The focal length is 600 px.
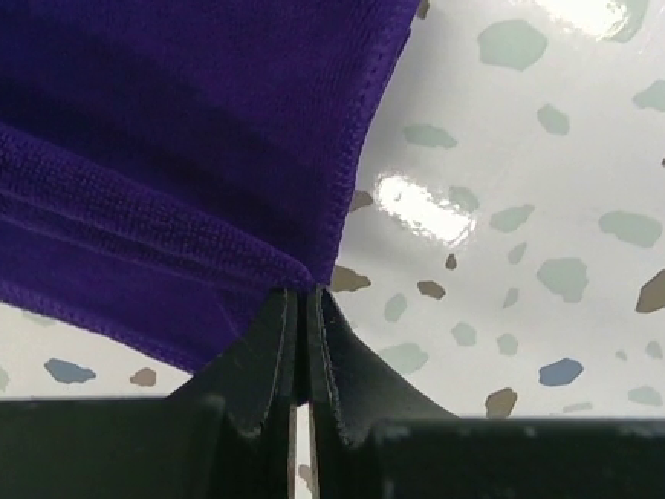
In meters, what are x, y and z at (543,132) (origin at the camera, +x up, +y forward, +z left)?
(0.036, 0.186, -0.065)

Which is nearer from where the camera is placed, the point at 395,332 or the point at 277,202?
the point at 277,202

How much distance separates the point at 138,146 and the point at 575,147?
134mm

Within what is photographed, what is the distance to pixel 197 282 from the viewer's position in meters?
0.158

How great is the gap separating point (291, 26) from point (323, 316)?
8.8 cm

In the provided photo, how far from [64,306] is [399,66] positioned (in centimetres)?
12.0

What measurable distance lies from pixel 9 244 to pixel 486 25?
148mm

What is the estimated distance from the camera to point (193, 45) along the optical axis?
0.546 ft

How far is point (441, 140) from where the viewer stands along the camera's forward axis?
0.615ft

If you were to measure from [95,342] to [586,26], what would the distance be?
197mm

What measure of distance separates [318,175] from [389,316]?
0.068 metres

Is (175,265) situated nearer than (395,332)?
Yes

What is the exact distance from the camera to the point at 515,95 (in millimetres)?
181

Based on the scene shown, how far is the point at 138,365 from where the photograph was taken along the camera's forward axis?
22.9 centimetres

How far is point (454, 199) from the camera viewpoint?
7.73 inches

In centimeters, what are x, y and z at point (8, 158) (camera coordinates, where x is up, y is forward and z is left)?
(2.2, 14.3, 7.9)

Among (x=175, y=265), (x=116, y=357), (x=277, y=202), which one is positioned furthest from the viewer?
(x=116, y=357)

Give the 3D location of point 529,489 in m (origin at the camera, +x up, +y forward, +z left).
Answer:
(-0.012, 0.032, -0.010)

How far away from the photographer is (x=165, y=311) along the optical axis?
0.166 meters

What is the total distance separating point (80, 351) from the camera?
0.227 meters

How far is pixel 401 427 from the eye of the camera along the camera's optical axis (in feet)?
0.110

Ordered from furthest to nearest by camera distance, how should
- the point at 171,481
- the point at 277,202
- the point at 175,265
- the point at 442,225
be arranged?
the point at 442,225
the point at 277,202
the point at 175,265
the point at 171,481

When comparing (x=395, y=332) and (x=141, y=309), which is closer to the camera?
(x=141, y=309)
